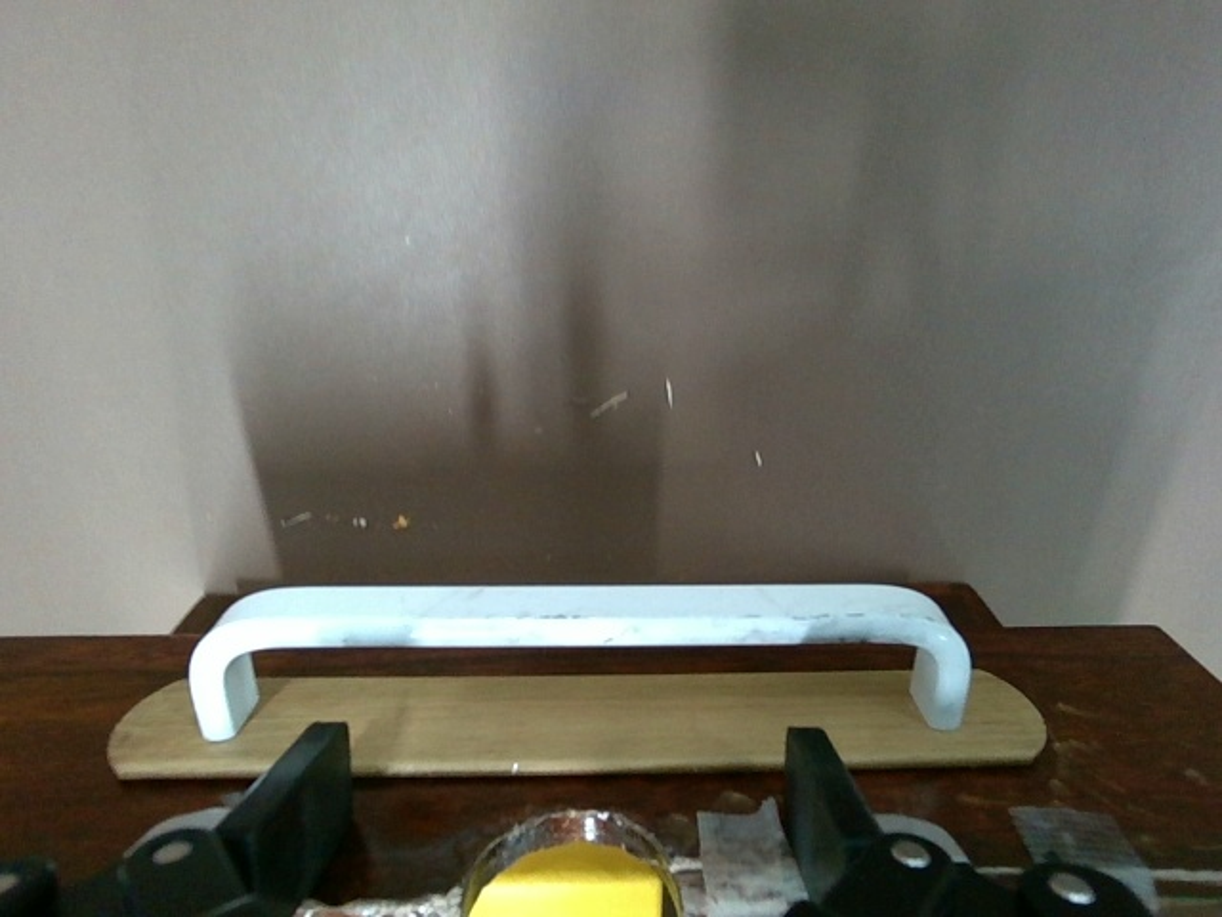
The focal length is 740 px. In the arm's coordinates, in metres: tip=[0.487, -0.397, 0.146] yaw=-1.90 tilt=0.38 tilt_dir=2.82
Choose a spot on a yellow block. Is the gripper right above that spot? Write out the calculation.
Yellow block: at (569, 879)
Where the gripper would land: (570, 746)
Offset right in the image ≈ 0.002 m
Offset up in the image ≈ 0.002 m
Image right, in the arm's axes = (cos(yaw), sin(yaw)) = (cos(-1.90), sin(-1.90)) = (-0.323, -0.946)
Image up, in the arm's axes = (-sin(yaw), cos(yaw)) = (0.946, -0.323)
Move = offset right × image right + offset up × image up = 0.002 × (-0.323, -0.946) + 0.002 × (0.946, -0.323) = (0.001, -0.003) m
New position = tip + move = (0.487, -0.397) + (0.001, -0.003) = (0.488, -0.400) m
Length of the move = √(0.001² + (-0.003)²) = 0.003 m
Lined up (within 0.02 m)? 0.003 < 0.02, so yes
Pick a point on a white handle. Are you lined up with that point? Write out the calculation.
White handle: at (294, 616)
Where the gripper would land: (570, 746)
Offset right in the image ≈ -0.064 m
Offset up in the image ≈ 0.023 m
Image right, in the arm's axes = (cos(yaw), sin(yaw)) = (cos(-1.90), sin(-1.90)) = (-0.323, -0.946)
Image up, in the arm's axes = (-sin(yaw), cos(yaw)) = (0.946, -0.323)
Move = offset right × image right + offset up × image up = -0.064 × (-0.323, -0.946) + 0.023 × (0.946, -0.323) = (0.042, 0.053) m
New position = tip + move = (0.487, -0.397) + (0.042, 0.053) = (0.529, -0.344) m
Length of the move = √(0.042² + 0.053²) = 0.068 m
Lined up (within 0.02 m)? 0.068 ≥ 0.02, so no
